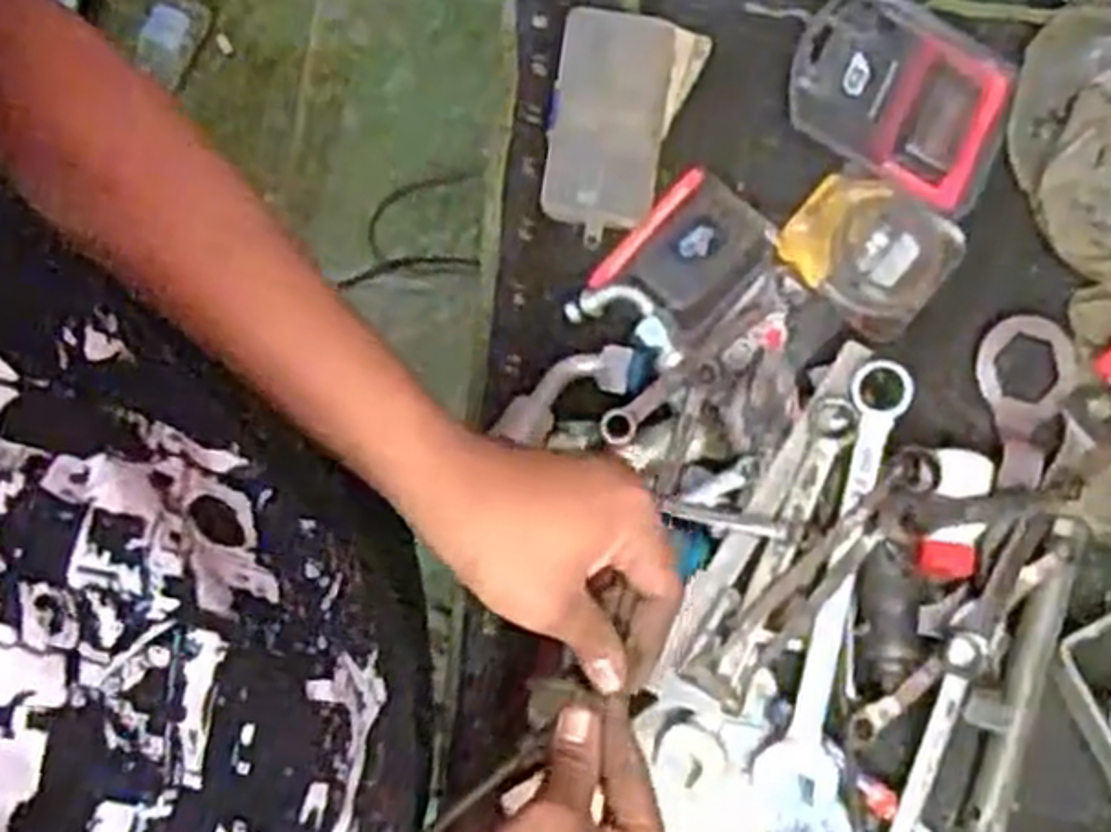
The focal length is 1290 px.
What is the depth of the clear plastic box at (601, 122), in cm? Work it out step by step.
Opposite edges: (623, 10), (592, 236)
Real span parallel to the image plane ≈ 13.8 cm
Span in the image = sqrt((623 - 592)^2 + (236 - 10)^2) = 228 px
Depth = focal length * real span / span in the image = 1290 * 13.8 / 228 = 78.1 cm
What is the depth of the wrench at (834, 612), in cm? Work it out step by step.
Opposite edges: (889, 362), (799, 751)
Real span parallel to the image plane ≈ 22.2 cm
Span in the image = sqrt((889 - 799)^2 + (751 - 362)^2) = 399 px
Depth = focal length * real span / span in the image = 1290 * 22.2 / 399 = 71.8 cm
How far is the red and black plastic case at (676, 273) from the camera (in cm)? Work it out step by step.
Opposite edges: (709, 172), (581, 308)
Real span parallel to the image plane ≈ 11.1 cm
Span in the image = sqrt((709 - 581)^2 + (308 - 172)^2) = 187 px
Depth = focal length * real span / span in the image = 1290 * 11.1 / 187 = 76.6 cm
